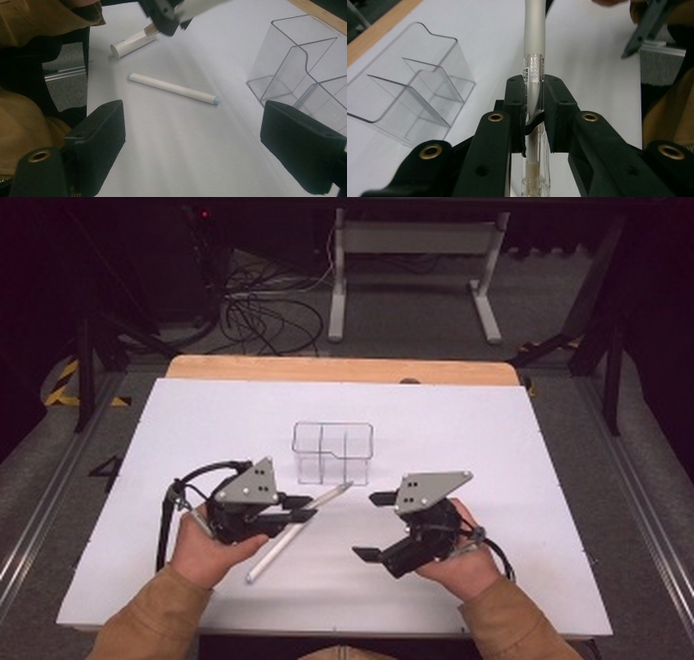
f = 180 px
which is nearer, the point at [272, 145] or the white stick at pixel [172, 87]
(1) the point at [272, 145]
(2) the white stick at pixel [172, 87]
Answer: (1)
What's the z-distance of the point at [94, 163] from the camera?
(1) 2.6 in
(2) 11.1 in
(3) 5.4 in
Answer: (1)
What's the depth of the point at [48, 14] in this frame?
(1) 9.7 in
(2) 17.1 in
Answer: (1)
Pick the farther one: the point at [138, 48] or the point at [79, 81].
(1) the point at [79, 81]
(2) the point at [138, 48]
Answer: (1)
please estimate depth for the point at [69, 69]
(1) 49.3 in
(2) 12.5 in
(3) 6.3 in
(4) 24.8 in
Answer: (1)
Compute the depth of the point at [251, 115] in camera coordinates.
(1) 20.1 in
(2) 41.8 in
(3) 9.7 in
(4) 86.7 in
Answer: (3)
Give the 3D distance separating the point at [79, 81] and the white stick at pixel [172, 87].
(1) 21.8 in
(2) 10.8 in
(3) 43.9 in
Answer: (3)
